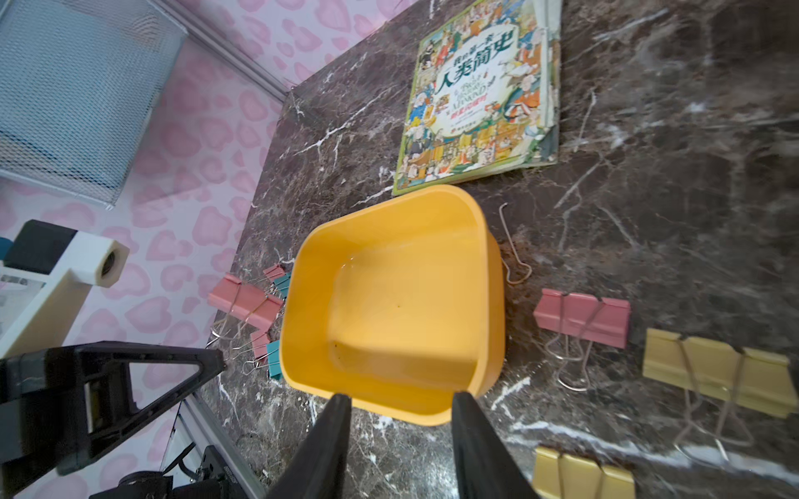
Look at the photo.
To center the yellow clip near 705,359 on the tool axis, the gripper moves 160 mm to the right and 24 mm down.
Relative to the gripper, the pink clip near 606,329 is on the right.
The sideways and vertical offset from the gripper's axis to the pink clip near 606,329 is 127 mm to the right and 29 mm down.
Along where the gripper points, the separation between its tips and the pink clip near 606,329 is 71 mm.
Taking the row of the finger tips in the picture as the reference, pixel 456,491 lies below it.
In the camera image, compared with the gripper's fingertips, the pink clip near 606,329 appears higher.
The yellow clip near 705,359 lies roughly 168 mm from the fingertips.
